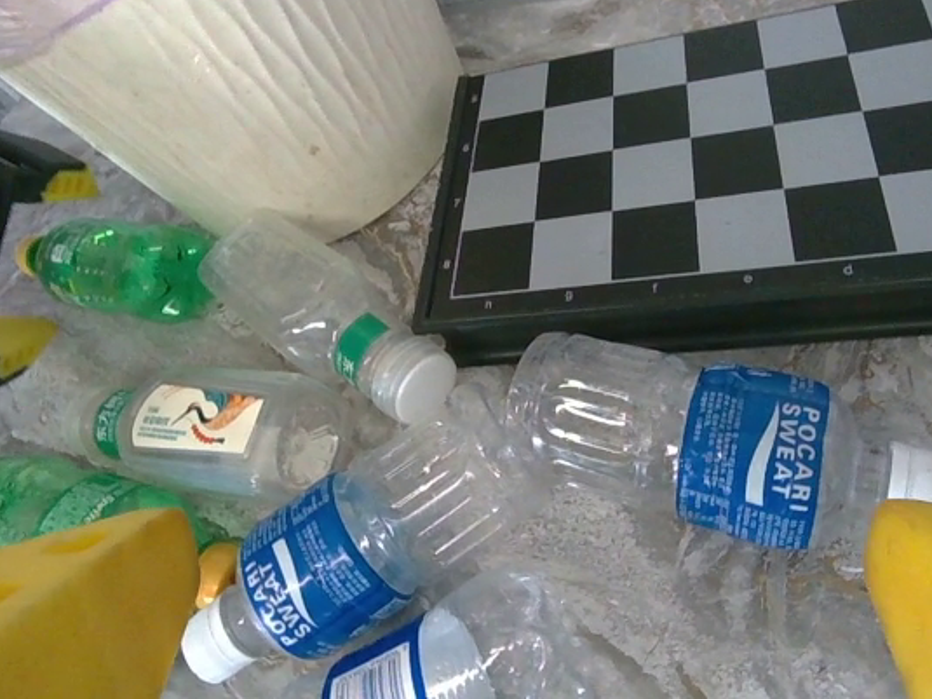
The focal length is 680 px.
> Fingertips: closer than 0.1 m to the white cap at (x=424, y=382)? Write 1 for yes and 0 for no.
0
